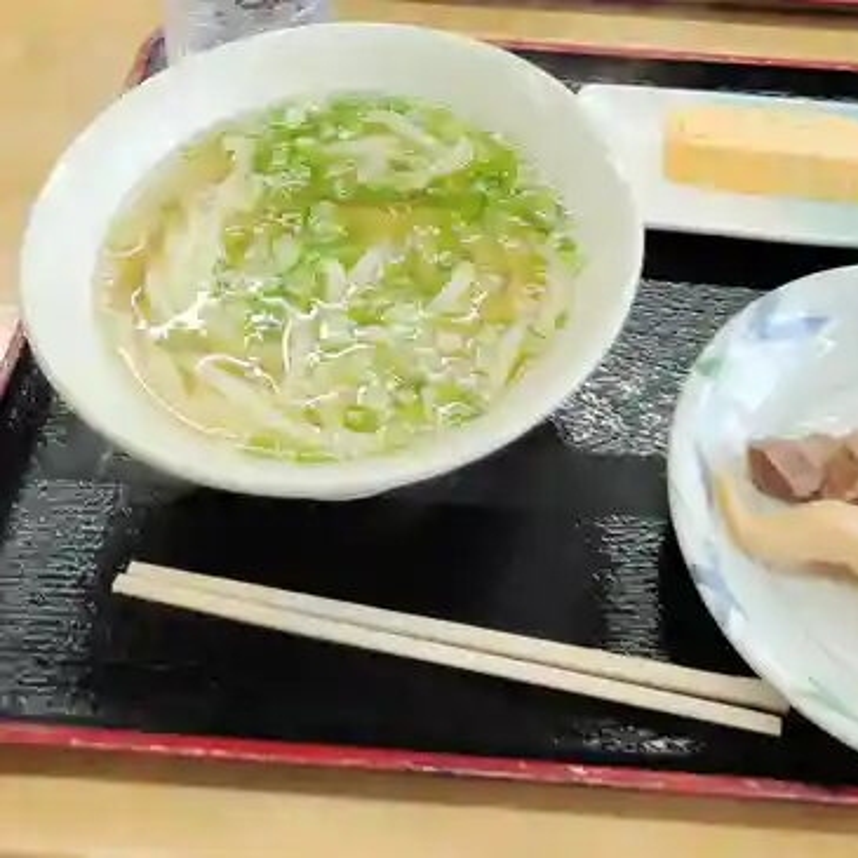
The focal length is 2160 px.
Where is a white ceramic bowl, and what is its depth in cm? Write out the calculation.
Pixel: (318, 76)
Edges: (22, 287), (624, 184)
Size in the image = sqrt((624 - 22)^2 + (287 - 184)^2) = 611 px
Real size ≈ 18.6 cm
Depth = focal length * real size / size in the image = 2160 * 18.6 / 611 = 65.8 cm
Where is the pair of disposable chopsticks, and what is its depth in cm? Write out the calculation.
Pixel: (471, 647)
Edges: (118, 577), (786, 708)
Size in the image = sqrt((786 - 118)^2 + (708 - 577)^2) = 681 px
Real size ≈ 19.2 cm
Depth = focal length * real size / size in the image = 2160 * 19.2 / 681 = 60.9 cm
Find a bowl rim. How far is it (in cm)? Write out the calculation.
Pixel: (349, 471)
Edges: (24, 316), (635, 283)
Size in the image = sqrt((635 - 24)^2 + (316 - 283)^2) = 612 px
Real size ≈ 16.6 cm
Depth = focal length * real size / size in the image = 2160 * 16.6 / 612 = 58.6 cm
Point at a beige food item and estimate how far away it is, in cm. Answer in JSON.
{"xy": [776, 153], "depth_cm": 72.8}
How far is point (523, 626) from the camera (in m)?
0.622
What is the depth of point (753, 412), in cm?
66.7
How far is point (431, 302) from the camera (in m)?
0.664
